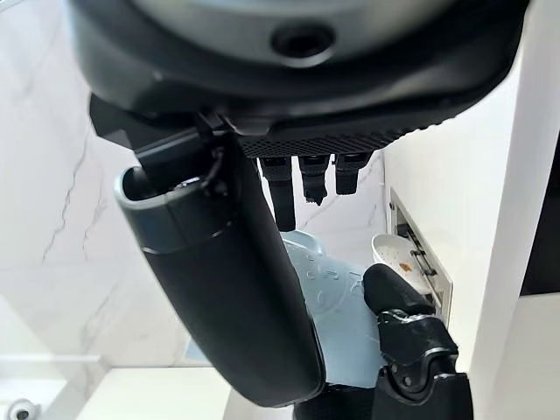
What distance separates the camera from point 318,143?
0.078m

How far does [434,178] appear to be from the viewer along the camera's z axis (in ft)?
1.374

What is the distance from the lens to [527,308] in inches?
14.14

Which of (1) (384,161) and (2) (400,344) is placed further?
(1) (384,161)

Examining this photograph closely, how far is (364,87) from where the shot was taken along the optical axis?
0.050 metres

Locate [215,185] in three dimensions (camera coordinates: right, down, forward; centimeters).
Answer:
(-1.4, -0.8, 6.0)

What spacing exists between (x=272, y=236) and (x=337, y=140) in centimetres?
3.3

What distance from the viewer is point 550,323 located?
36.7cm

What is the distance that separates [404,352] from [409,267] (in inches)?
19.74

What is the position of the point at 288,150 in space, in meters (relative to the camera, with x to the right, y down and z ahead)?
(0.003, -0.022, 0.084)

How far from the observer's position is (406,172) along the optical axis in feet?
1.850

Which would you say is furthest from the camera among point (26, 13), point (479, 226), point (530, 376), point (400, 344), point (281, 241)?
point (26, 13)

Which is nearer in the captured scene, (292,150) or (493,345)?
(292,150)

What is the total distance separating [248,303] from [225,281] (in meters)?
0.010

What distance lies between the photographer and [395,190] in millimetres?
675

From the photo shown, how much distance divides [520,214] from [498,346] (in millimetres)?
214

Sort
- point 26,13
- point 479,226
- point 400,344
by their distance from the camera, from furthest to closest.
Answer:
point 26,13
point 479,226
point 400,344

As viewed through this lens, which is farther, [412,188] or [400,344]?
[412,188]

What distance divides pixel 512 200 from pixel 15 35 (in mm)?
1189

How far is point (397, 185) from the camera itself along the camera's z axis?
65.2 centimetres

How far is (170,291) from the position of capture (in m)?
0.071

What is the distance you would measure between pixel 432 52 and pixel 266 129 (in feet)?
0.114

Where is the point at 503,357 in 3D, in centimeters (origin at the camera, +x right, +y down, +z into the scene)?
(35.5, 21.4, 41.0)
